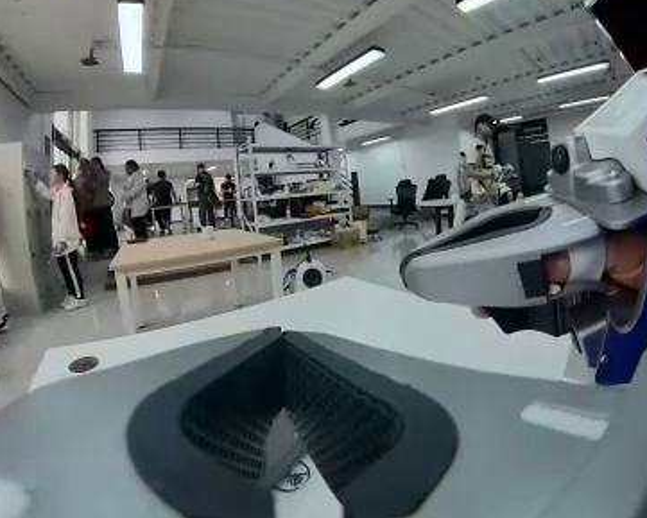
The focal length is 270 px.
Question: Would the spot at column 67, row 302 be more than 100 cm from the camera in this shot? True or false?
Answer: True.

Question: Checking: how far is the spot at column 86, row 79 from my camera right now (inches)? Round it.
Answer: The distance between the lens and the spot at column 86, row 79 is 86 in.

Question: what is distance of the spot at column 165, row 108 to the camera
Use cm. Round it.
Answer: Relative to the camera, the spot at column 165, row 108 sits at a depth of 319 cm.

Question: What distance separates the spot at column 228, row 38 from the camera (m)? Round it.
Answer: The distance from the camera to the spot at column 228, row 38 is 2.21 m.

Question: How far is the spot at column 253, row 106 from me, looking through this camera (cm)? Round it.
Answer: The camera is separated from the spot at column 253, row 106 by 398 cm.

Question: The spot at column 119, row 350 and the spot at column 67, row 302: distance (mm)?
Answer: The estimated distance from the spot at column 67, row 302 to the spot at column 119, row 350 is 2932 mm.

